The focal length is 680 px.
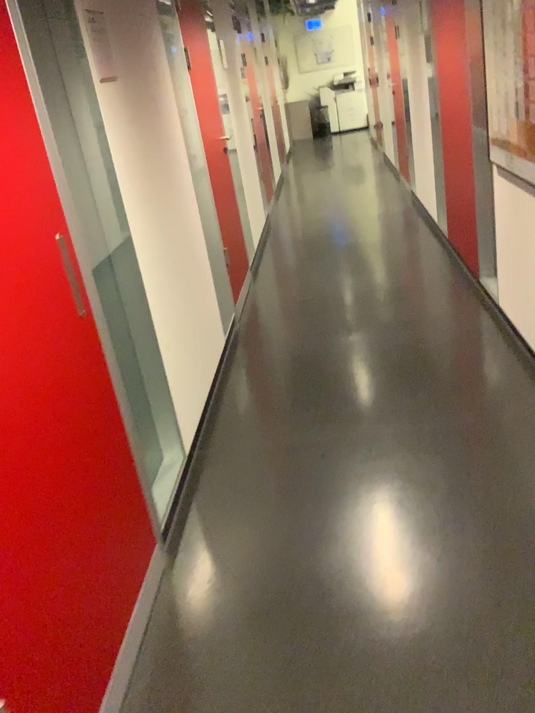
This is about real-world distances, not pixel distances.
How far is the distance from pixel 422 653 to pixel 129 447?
112 centimetres

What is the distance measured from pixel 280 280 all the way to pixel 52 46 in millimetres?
3104

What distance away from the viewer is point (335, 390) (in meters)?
3.25

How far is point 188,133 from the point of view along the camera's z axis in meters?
3.61

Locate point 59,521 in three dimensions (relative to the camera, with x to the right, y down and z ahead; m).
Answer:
(-0.47, 0.37, 1.56)

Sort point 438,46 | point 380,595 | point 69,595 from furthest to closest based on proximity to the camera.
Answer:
point 438,46
point 380,595
point 69,595

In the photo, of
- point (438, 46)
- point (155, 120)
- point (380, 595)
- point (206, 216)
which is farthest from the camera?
point (438, 46)

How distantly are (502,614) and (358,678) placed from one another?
0.44 meters

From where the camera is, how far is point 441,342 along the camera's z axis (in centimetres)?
357

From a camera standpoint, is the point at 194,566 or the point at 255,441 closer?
the point at 194,566

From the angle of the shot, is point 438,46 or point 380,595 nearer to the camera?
point 380,595

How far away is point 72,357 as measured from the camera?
5.79 ft

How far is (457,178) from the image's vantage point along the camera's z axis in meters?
4.25

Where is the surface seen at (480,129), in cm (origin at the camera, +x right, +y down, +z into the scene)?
(108, -115, 345)

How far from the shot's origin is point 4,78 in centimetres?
153

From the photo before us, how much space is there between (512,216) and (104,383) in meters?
1.98

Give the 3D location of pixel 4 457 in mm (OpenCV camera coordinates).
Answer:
(-519, 200, 1363)

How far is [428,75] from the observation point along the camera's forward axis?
184 inches

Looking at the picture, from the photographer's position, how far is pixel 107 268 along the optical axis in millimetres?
2349

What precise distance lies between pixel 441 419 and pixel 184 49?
255 cm

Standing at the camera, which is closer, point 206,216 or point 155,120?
point 155,120

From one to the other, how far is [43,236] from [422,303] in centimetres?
290

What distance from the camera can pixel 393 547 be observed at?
2.15 metres
